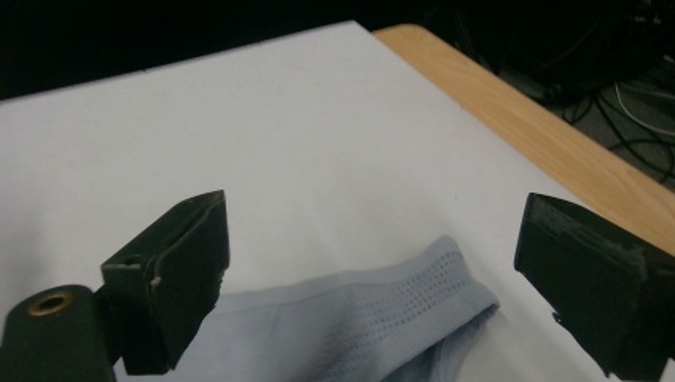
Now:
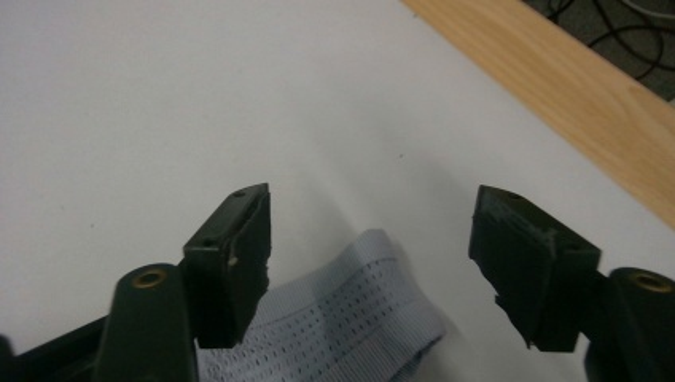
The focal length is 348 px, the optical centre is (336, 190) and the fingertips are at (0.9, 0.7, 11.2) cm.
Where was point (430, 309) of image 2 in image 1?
[483, 289]
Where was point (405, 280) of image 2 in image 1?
[467, 269]
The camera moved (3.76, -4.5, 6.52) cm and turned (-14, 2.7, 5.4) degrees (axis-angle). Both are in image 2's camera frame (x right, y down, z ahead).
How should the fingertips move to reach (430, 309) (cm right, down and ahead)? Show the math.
Same point in image 1: (483, 289)
Lens distortion: small
Without the rotation = (483, 289) rotated by (14, -2.7, -5.4) degrees = (464, 188)
Disparity in y = 188 - 309 = -121 px
Pixels from centre = 188 - 190 = -2 px
Depth = (focal length × move down - pixels from centre × move ahead) / disparity = (348 × (-4.5) - (-2) × 6.52) / (-121) = (-1566 - (-13.04)) / (-121) = -1552.96 / (-121) = 12.8 cm
Right of the camera = (x - centre x) × depth / focal length = (430 - 336) × 12.8 / 348 = 3.5 cm
Down from the camera = (y - centre y) × depth / focal length = (309 - 190) × 12.8 / 348 = 4.4 cm
Offset = (right, down, depth) - fingertips = (3.5, 4.4, 12.8) - (0.9, 0.7, 11.2) = (2.6, 3.7, 1.6) cm
Would the fingertips close on that exact spot? no
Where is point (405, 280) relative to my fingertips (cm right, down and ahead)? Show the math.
Same point in image 1: (467, 269)
Lens distortion: small
Without the rotation = (467, 269) rotated by (14, -2.7, -5.4) degrees = (449, 171)
Disparity in y = 171 - 280 = -109 px
Pixels from centre = 171 - 190 = -19 px
Depth = (focal length × move down - pixels from centre × move ahead) / disparity = (348 × (-4.5) - (-19) × 6.52) / (-109) = (-1566 - (-123.88)) / (-109) = -1442.12 / (-109) = 13.2 cm
Right of the camera = (x - centre x) × depth / focal length = (405 - 336) × 13.2 / 348 = 2.6 cm
Down from the camera = (y - centre y) × depth / focal length = (280 - 190) × 13.2 / 348 = 3.4 cm
Offset = (right, down, depth) - fingertips = (2.6, 3.4, 13.2) - (0.9, 0.7, 11.2) = (1.7, 2.7, 2.0) cm
Would the fingertips close on that exact spot? no
